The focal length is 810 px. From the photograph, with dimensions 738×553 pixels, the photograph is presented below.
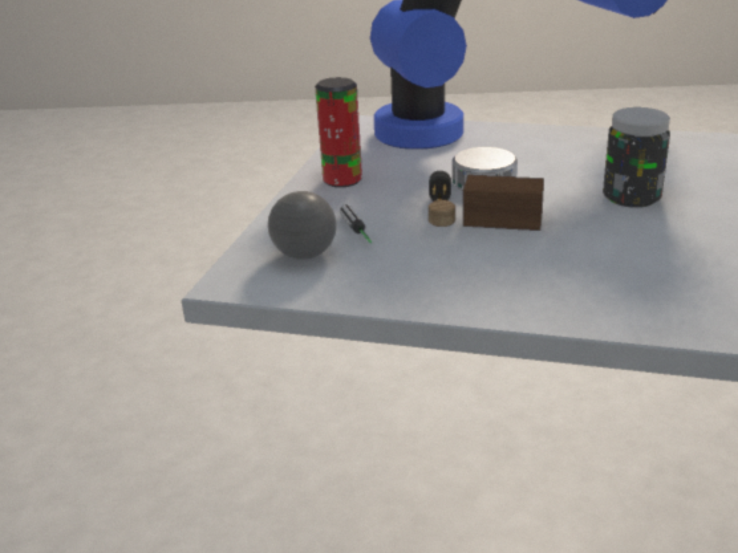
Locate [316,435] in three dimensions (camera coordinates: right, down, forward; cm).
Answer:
(-13.2, 40.2, 206.8)

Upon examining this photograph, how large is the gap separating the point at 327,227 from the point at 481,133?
0.45 meters

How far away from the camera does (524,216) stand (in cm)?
92.6

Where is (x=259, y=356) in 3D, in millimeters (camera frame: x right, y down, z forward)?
(-318, 231, 2389)

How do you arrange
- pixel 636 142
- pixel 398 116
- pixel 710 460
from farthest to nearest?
pixel 710 460
pixel 398 116
pixel 636 142

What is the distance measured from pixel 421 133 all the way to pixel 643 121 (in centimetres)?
33.8

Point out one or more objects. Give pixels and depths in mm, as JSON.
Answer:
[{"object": "block", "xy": [503, 202], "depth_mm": 923}, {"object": "jar", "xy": [636, 157], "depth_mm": 937}, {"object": "can", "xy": [339, 131], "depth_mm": 1027}, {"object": "ball", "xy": [301, 224], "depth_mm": 853}]

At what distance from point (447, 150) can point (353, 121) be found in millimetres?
194

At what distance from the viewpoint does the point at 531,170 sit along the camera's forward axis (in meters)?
1.09

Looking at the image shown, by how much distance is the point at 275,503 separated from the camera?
187.3 centimetres

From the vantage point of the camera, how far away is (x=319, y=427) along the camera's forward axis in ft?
6.87

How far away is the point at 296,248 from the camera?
864 mm

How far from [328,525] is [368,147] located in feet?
3.15

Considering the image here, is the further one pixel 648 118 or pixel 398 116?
pixel 398 116

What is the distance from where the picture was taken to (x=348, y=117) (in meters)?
1.02

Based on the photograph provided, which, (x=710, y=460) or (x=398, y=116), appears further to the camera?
(x=710, y=460)

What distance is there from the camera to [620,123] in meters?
0.94

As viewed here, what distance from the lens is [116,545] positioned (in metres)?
1.79
